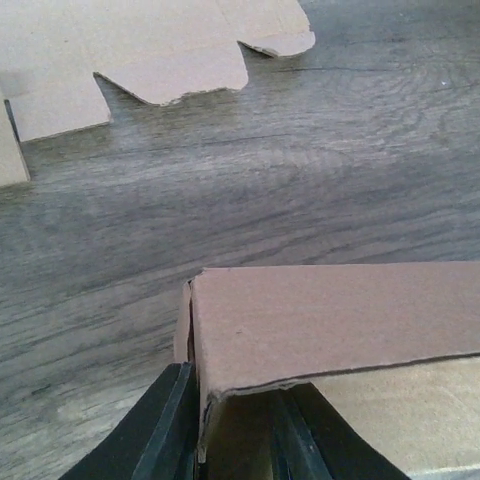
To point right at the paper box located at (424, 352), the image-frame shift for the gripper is up.
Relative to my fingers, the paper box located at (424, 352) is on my right.
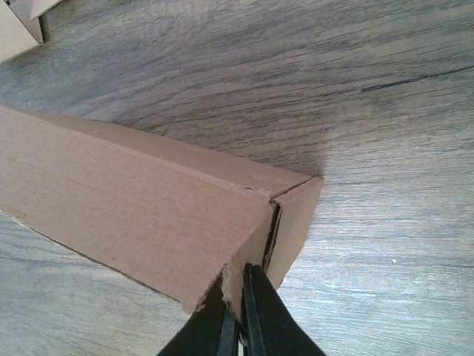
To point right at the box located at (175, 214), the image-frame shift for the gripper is up.
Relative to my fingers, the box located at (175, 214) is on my left.
